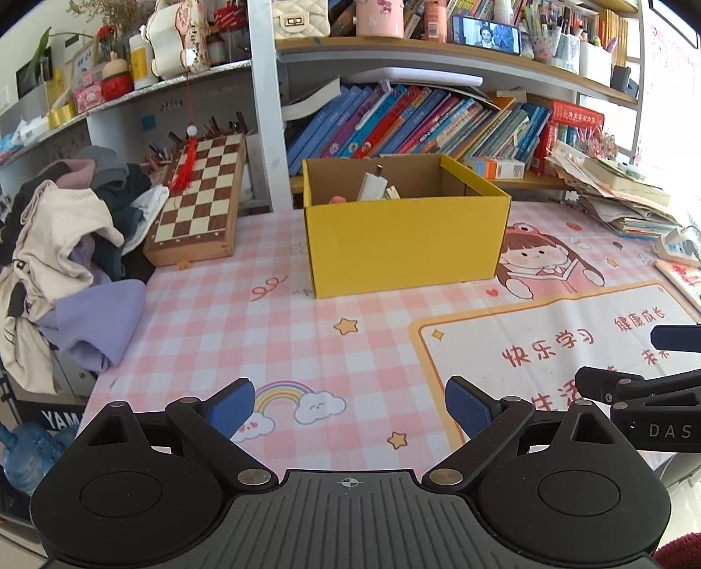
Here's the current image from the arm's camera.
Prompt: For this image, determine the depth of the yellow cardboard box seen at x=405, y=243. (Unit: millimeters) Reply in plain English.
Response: Along the camera's viewing axis, the yellow cardboard box seen at x=405, y=243 is 358 mm out.

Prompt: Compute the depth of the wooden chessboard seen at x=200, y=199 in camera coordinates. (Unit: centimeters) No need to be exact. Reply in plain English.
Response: The camera is separated from the wooden chessboard seen at x=200, y=199 by 48 cm.

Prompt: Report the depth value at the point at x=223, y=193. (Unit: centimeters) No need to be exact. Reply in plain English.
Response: Looking through the camera, the point at x=223, y=193 is about 48 cm away.

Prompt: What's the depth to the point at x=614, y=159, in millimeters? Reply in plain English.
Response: The range from the camera to the point at x=614, y=159 is 629 mm.

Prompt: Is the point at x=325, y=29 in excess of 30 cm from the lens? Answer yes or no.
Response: yes

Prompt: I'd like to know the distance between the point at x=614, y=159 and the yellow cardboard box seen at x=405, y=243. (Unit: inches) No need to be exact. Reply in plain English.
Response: The vector from the point at x=614, y=159 to the yellow cardboard box seen at x=405, y=243 has a length of 32 in.

